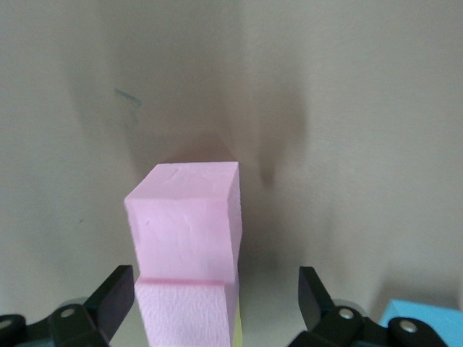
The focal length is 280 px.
Projected onto the approach axis, the distance from the fingertips to the light blue block comes to 0.057m.
The sideways correction needed to align the end effector with the light blue block is 0.182m right.
Centering the tool tip on the pink cube at pixel (184, 210) calls for a sideways translation of 0.018m left.
